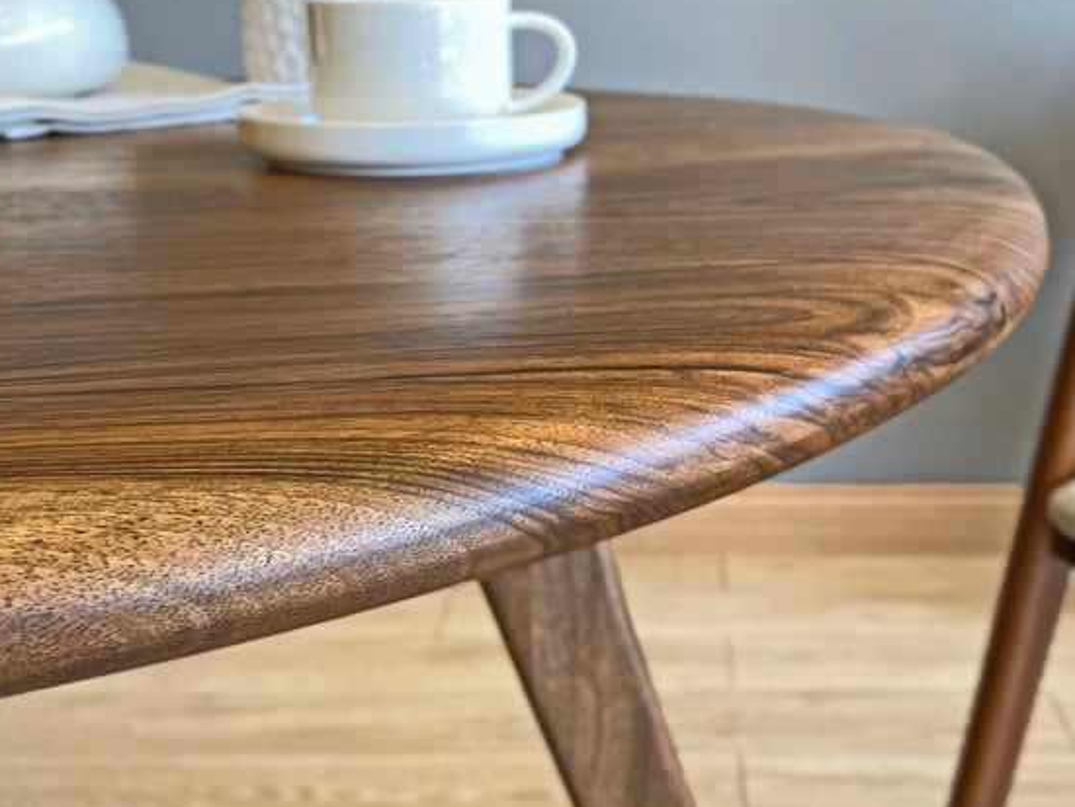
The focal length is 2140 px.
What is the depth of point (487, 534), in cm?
57.2
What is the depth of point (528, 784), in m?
1.454
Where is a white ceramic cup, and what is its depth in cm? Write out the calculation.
Pixel: (425, 57)
Edges: (311, 57), (575, 55)
Size in pixels = √((575 − 311)² + (57 − 55)²) = 264 px
True size ≈ 11.2 cm
Distance from the camera = focal length × true size / size in pixels = 2140 × 11.2 / 264 = 90.8 cm
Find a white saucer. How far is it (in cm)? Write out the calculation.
Pixel: (411, 139)
Edges: (239, 139), (583, 135)
Size in pixels = √((583 − 239)² + (139 − 135)²) = 344 px
True size ≈ 14.3 cm
Distance from the camera = focal length × true size / size in pixels = 2140 × 14.3 / 344 = 89.0 cm
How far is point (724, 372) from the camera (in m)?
0.621
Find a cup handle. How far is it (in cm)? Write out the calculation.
Pixel: (558, 69)
Edges: (540, 106), (550, 16)
Size in pixels = √((550 − 540)² + (106 − 16)²) = 91 px
True size ≈ 4.1 cm
Distance from the camera = focal length × true size / size in pixels = 2140 × 4.1 / 91 = 96.4 cm
